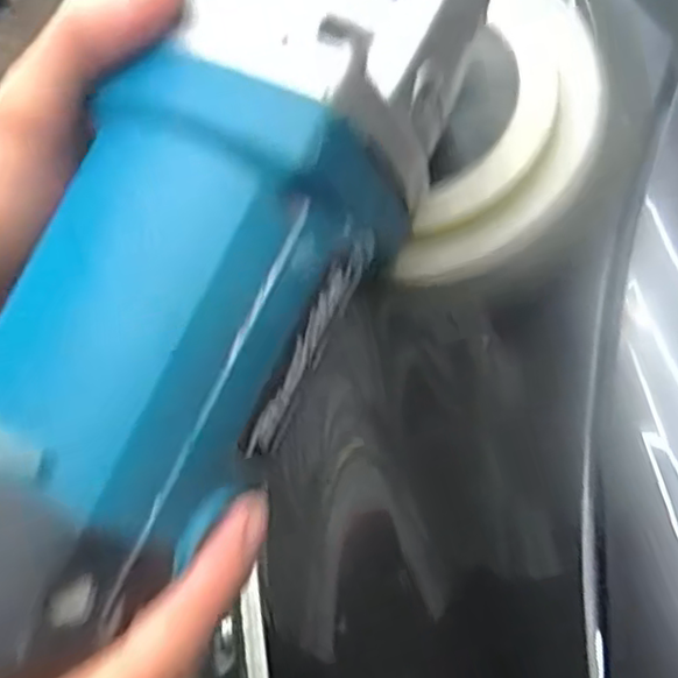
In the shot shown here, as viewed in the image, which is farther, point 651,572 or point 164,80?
point 651,572

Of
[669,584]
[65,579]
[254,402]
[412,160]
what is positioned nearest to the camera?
[65,579]

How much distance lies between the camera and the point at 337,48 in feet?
0.63

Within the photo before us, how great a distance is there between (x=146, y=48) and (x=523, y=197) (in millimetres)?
150

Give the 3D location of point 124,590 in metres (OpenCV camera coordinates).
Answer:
(-0.053, 0.062, 0.195)

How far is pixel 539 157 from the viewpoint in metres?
0.29

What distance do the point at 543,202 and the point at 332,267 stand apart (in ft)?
0.38

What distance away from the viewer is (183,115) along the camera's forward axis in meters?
0.20

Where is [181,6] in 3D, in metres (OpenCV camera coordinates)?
(-0.042, -0.089, 0.203)

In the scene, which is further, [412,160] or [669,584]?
[669,584]

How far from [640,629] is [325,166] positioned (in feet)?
1.93

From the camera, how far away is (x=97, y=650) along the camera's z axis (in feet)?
0.63

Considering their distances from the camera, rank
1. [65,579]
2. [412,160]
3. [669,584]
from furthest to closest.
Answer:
[669,584] → [412,160] → [65,579]

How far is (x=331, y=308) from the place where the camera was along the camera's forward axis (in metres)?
0.22

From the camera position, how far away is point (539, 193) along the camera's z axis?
29.1cm

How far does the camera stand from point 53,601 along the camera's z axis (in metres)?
0.19

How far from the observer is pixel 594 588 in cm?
26.8

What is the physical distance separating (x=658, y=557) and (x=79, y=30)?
61.0cm

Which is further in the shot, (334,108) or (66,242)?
(66,242)

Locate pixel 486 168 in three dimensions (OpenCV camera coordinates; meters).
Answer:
(0.056, -0.065, 0.288)

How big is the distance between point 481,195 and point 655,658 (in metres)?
0.50

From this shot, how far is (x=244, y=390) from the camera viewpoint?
0.671ft
